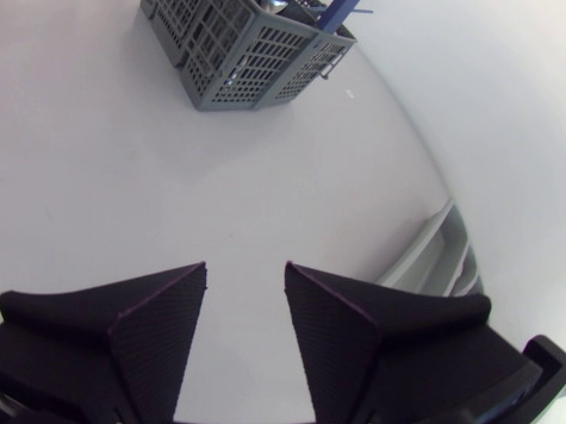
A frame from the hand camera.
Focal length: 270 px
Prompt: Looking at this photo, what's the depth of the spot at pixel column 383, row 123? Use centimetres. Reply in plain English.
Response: Approximately 48.9 cm.

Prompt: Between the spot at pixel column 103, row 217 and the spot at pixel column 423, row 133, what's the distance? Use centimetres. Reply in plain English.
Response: ~70.9 cm

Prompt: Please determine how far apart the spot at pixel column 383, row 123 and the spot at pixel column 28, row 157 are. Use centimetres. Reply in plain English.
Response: It comes to 54.2 cm.

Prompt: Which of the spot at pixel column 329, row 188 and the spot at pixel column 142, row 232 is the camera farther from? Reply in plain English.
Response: The spot at pixel column 329, row 188 is the farther one.

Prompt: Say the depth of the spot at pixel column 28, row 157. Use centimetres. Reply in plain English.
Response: It's 12.6 cm away.

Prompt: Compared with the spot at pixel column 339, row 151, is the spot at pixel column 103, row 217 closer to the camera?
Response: yes

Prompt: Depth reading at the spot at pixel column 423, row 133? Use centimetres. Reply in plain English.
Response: Depth: 62.1 cm.

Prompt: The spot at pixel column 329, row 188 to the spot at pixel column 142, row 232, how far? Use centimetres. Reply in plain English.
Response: About 20.5 cm.

